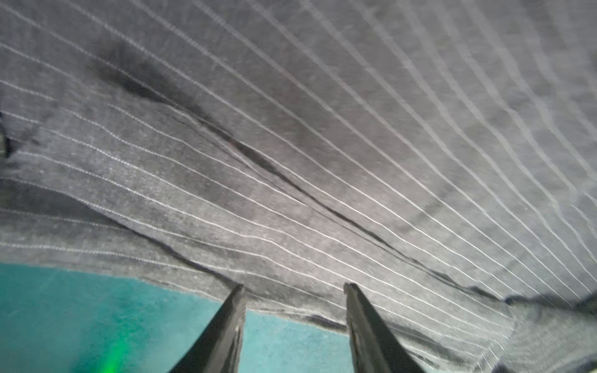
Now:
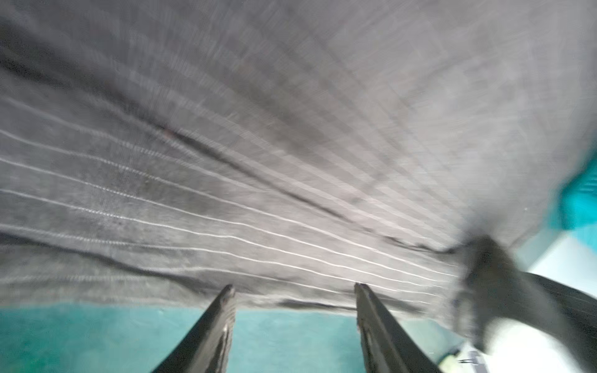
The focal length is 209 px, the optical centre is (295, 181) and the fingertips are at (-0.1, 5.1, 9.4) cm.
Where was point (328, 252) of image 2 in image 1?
[366, 276]
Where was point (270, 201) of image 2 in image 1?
[313, 217]
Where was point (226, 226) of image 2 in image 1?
[269, 233]
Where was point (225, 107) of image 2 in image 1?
[283, 126]
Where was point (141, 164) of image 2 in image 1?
[205, 169]
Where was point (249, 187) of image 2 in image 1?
[296, 201]
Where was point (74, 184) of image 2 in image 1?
[152, 179]
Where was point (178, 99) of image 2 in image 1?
[243, 118]
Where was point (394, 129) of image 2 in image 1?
[452, 161]
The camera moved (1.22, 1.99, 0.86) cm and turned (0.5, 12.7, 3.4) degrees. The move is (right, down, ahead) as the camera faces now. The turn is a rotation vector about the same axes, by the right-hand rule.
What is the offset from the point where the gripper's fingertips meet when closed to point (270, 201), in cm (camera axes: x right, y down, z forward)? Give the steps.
Match in image 1: (313, 217)
Lens distortion: small, but non-square pixels can throw off triangulation
Estimated depth: about 13.2 cm
Right of the camera = (x - centre x) * depth / focal length = (270 - 295) * 13.2 / 209 = -1.6 cm
Down from the camera = (y - centre y) * depth / focal length = (201 - 181) * 13.2 / 209 = 1.3 cm
From the fingertips = (right, down, depth) - fingertips = (-1.6, 1.3, 13.2) - (-0.1, 5.1, 9.4) = (-1.5, -3.8, 3.8) cm
Is that point where the fingertips would close? no
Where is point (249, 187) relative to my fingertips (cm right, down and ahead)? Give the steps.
Match in image 1: (296, 201)
Lens distortion: small, but non-square pixels can throw off triangulation
Estimated depth: about 12.2 cm
Right of the camera = (x - centre x) * depth / focal length = (249 - 295) * 12.2 / 209 = -2.7 cm
Down from the camera = (y - centre y) * depth / focal length = (187 - 181) * 12.2 / 209 = 0.4 cm
From the fingertips = (right, down, depth) - fingertips = (-2.7, 0.4, 12.2) - (-0.1, 5.1, 9.4) = (-2.6, -4.7, 2.8) cm
Is that point where the fingertips would close? no
